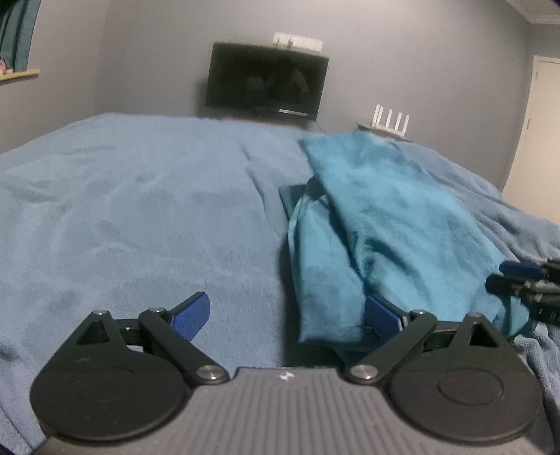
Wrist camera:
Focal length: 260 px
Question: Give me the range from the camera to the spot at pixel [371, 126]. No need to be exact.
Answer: approx. 1.7 m

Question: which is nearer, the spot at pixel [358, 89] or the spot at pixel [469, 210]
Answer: the spot at pixel [469, 210]

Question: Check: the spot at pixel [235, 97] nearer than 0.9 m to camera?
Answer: no

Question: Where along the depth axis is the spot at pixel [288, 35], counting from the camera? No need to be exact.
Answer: approx. 1.4 m

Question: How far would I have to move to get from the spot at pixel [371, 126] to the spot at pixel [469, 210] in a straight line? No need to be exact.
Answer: approx. 1.4 m

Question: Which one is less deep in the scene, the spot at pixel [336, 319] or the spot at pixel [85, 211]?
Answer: the spot at pixel [336, 319]

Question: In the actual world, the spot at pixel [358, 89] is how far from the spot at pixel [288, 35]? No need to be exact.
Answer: approx. 0.6 m

